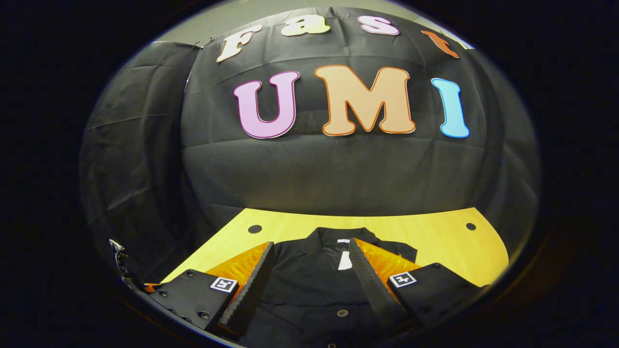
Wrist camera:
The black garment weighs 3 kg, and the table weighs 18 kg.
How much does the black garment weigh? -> 3 kg.
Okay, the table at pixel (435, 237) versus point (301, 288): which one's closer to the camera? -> Point (301, 288).
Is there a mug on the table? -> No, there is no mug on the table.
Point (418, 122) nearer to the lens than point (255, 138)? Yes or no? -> Yes.
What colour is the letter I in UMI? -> Light blue.
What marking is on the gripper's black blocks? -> Each has a small square black-and-white marker on it.
